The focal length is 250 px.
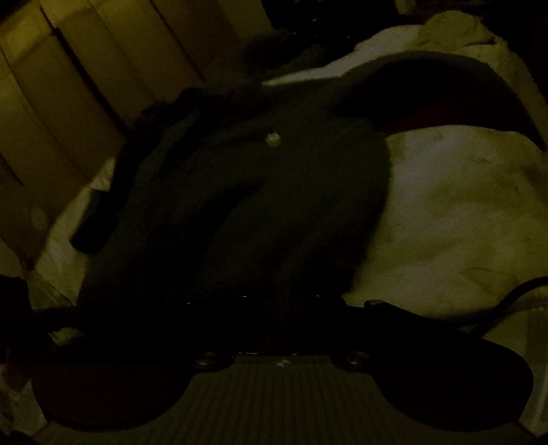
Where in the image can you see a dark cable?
(507, 298)

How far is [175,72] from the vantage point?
1555 mm

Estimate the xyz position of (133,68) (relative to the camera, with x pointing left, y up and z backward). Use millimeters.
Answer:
(1013, 1073, -1327)

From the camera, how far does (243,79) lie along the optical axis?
0.701 metres

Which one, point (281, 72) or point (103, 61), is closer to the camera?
point (281, 72)

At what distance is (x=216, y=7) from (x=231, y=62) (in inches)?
96.41

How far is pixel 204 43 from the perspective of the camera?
65.50 inches

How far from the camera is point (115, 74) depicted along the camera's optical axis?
4.077ft

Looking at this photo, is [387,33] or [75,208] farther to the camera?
[387,33]

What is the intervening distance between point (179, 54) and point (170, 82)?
26.6 cm

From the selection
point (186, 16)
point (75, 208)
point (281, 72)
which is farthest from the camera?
point (186, 16)

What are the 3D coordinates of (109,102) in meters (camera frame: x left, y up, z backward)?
(1.106, 0.787, -1.266)

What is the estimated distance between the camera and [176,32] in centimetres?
146.2

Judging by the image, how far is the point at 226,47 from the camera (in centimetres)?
222.4

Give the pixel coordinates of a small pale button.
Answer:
(273, 139)

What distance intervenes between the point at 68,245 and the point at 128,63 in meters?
1.540

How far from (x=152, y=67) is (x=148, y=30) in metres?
0.337

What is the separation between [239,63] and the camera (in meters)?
0.724

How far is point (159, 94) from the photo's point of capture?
4.980 feet
